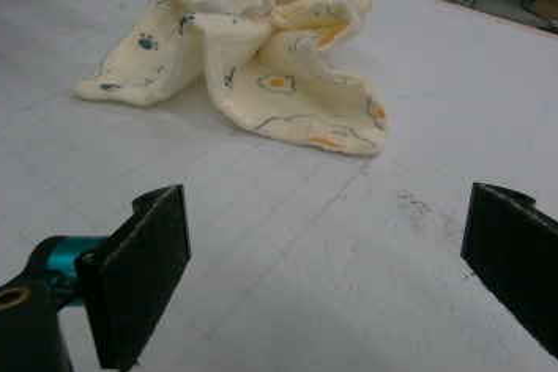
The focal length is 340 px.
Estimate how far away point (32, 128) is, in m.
0.209
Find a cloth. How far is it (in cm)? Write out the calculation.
Location: (246, 43)
Endpoints: (90, 77), (357, 77)
Size in the image = 357 - 90 = 267 px
Real size ≈ 18.6 cm
Depth = focal length × real size / size in the image = 340 × 18.6 / 267 = 23.7 cm
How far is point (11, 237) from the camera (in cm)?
15.9
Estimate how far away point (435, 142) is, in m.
0.220
